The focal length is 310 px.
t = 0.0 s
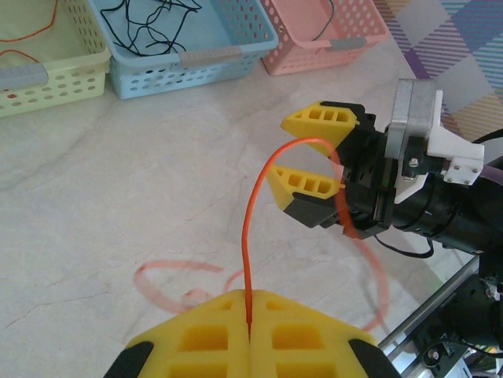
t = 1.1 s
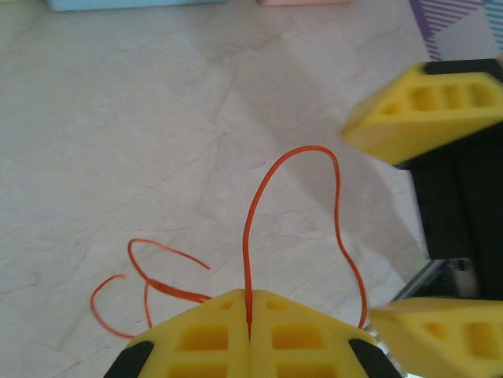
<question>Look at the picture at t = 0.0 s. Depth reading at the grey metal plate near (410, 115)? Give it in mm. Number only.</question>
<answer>184</answer>
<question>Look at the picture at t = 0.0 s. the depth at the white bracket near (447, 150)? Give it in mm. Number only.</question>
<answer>183</answer>
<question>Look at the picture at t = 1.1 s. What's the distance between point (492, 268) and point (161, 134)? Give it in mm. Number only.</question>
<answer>260</answer>
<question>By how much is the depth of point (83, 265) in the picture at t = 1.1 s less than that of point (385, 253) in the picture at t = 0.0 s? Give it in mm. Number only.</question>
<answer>225</answer>
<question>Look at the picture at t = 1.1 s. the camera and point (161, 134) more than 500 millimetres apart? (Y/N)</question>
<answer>N</answer>
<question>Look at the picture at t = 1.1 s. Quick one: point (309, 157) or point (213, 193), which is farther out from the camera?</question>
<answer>point (309, 157)</answer>
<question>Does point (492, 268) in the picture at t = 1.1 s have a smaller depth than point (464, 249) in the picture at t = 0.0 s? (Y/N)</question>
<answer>Y</answer>
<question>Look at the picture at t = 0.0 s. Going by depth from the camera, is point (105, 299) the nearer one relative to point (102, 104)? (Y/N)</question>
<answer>Y</answer>
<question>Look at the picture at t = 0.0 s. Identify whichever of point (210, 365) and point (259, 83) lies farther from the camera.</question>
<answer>point (259, 83)</answer>
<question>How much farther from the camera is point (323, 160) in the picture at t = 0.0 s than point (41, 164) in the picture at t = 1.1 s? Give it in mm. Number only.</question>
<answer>235</answer>
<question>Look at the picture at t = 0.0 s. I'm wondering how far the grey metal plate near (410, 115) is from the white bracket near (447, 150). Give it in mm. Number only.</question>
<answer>30</answer>
